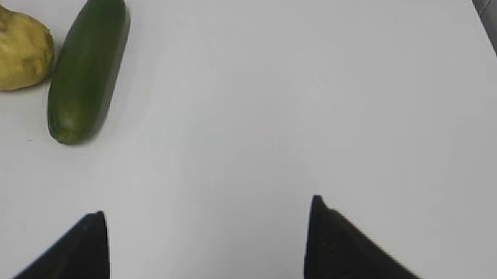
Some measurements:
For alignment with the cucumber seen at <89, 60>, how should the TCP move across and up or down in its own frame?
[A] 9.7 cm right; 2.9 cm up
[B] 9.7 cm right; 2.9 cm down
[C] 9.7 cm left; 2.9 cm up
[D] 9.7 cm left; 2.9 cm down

D

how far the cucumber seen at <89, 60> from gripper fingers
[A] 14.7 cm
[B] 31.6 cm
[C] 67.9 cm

B

